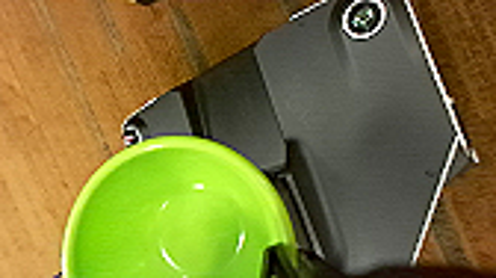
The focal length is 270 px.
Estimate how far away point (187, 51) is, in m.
0.85
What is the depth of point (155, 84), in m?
0.94
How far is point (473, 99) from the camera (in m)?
0.57
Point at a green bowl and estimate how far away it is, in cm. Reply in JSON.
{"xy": [178, 211], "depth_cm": 16.7}
